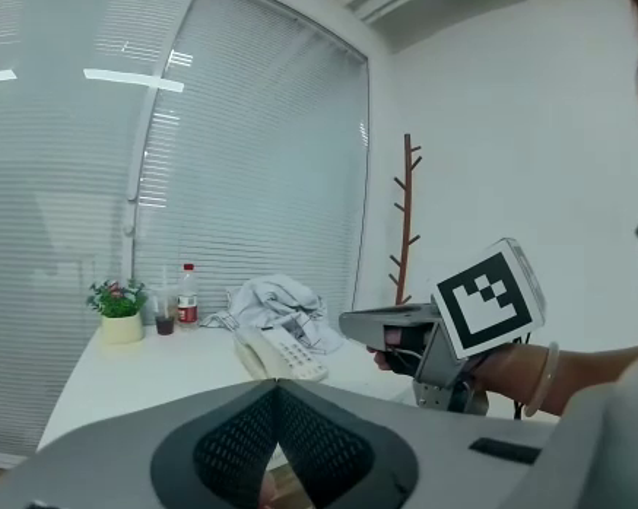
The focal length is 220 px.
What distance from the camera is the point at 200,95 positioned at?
0.654 m

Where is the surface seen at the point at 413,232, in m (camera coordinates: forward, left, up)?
(1.130, -0.493, 0.116)

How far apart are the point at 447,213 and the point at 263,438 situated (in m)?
1.185

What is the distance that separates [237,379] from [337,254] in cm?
82.4

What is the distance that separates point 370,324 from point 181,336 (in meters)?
0.621

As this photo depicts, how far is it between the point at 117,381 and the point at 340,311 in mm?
1046

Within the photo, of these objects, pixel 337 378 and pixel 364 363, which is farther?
pixel 364 363

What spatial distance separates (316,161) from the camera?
1.014 m

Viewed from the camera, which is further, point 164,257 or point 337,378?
point 164,257

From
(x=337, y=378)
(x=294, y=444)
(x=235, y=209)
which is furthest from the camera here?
(x=235, y=209)

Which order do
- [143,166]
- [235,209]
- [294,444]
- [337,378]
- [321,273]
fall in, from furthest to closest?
[321,273] → [235,209] → [143,166] → [337,378] → [294,444]

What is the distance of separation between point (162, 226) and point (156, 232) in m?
0.028

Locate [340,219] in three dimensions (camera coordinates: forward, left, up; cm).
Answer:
(114.0, -11.4, 18.0)

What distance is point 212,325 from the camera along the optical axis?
673mm

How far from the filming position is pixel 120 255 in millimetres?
529

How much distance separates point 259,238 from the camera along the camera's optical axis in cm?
85.7

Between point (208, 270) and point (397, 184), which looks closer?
point (208, 270)

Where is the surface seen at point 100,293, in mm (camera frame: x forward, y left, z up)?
(408, 578, -99)

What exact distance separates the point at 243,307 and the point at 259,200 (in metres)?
0.423

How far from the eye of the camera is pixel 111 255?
0.511 m

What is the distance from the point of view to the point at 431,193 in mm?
1076

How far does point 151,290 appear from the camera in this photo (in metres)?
0.528

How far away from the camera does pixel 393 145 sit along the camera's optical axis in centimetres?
119.7
